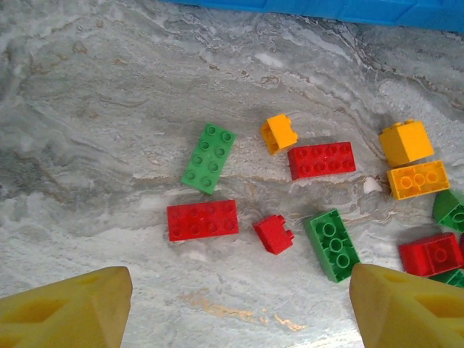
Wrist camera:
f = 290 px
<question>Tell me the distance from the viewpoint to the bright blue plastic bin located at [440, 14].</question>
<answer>About 30.9 centimetres.</answer>
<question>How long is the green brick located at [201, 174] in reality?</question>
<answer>About 6.3 centimetres.</answer>
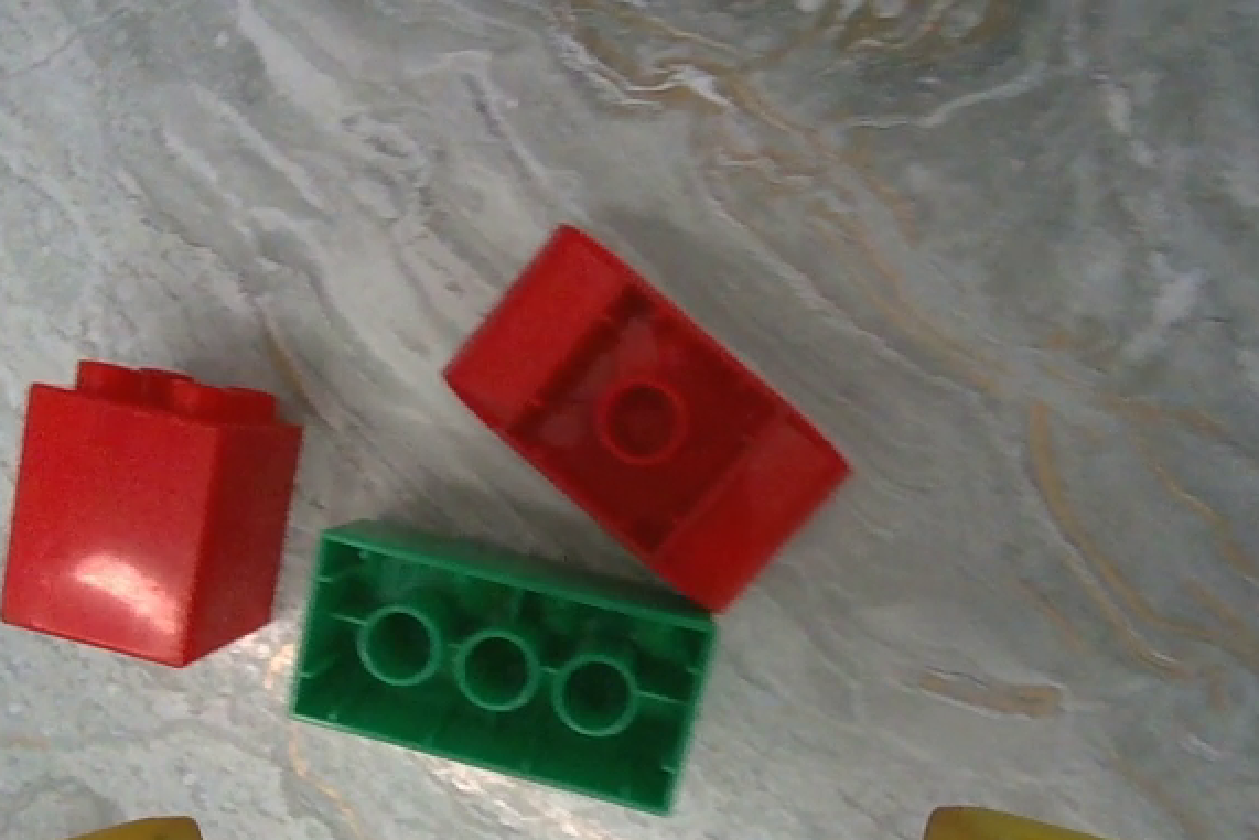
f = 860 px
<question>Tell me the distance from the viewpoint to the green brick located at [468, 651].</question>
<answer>About 13.7 centimetres.</answer>
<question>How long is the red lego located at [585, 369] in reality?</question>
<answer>About 5.8 centimetres.</answer>
